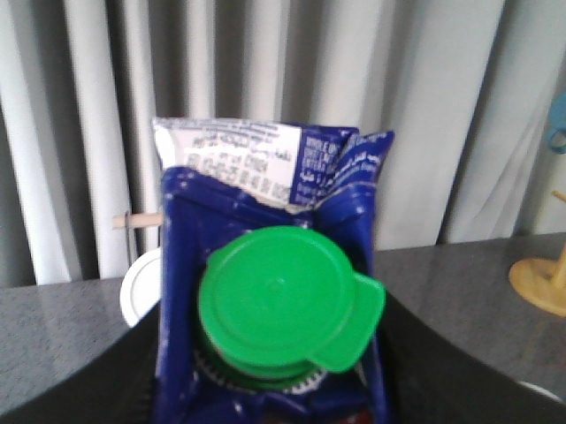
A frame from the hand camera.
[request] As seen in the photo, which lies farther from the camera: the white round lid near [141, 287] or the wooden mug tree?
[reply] the wooden mug tree
